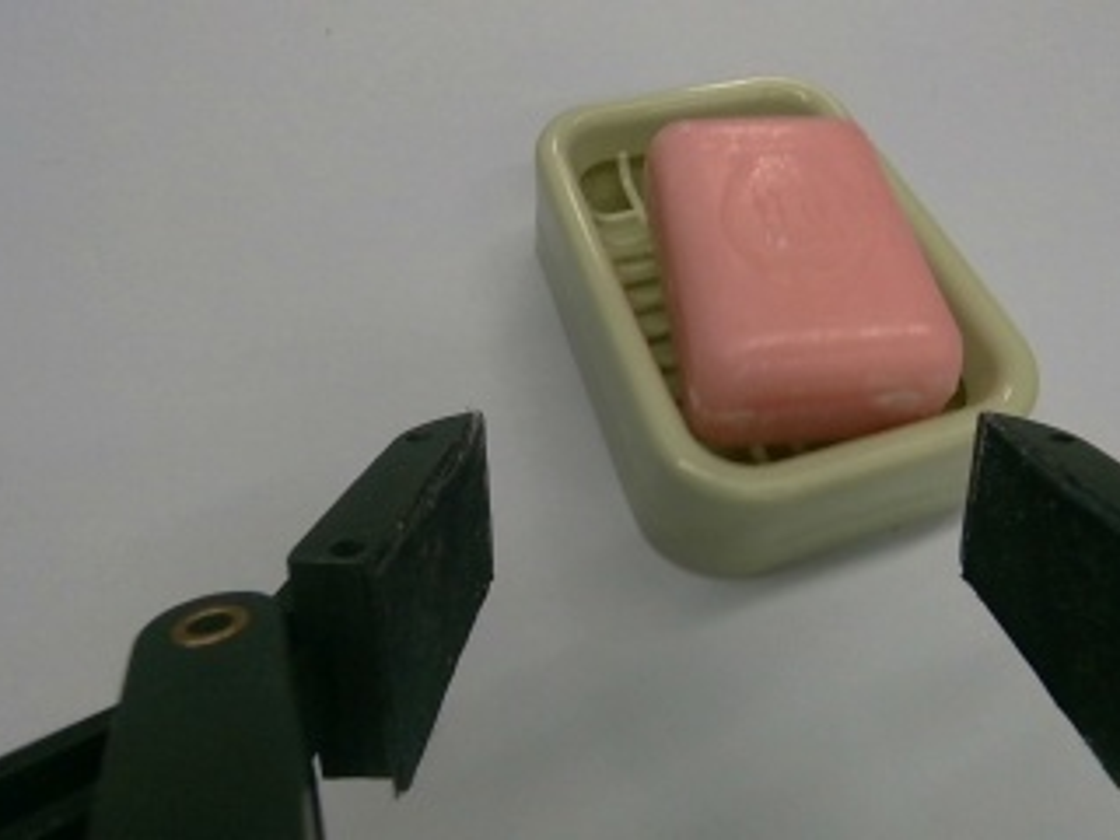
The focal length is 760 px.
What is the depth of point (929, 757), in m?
0.145
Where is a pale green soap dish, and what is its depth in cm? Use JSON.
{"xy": [743, 512], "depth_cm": 14.2}
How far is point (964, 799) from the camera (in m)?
0.142
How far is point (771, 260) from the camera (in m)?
0.158
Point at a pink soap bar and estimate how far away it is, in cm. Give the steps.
Location: (813, 323)
Edge pixels: (668, 296), (920, 252)
Span in the image = √((920 - 668)² + (296 - 252)²) = 256 px
Actual span ≈ 5.5 cm
Distance from the camera = focal length · actual span / span in the image = 760 · 5.5 / 256 = 16.3 cm
